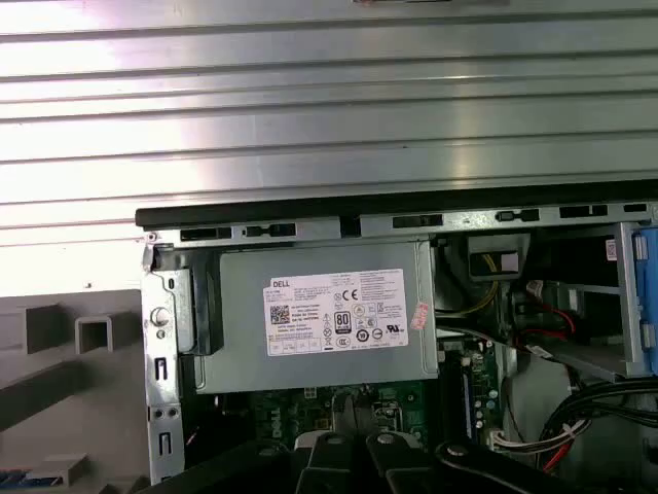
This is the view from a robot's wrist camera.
In camera coordinates, pixel 311,55 has a depth of 38.8cm.
From where the picture was taken, the grey fixture near 62,391 is about 34.9cm away.
Seen from the camera, pixel 525,227 lies at a depth of 22.0cm.
The camera sees pixel 571,83 at a depth of 39.2cm.
In the depth comparison of pixel 259,225 and pixel 630,74, the closer one is pixel 259,225.
The distance between the lens and pixel 578,184 is 22.1cm.
The depth of pixel 245,346 is 22.2cm.
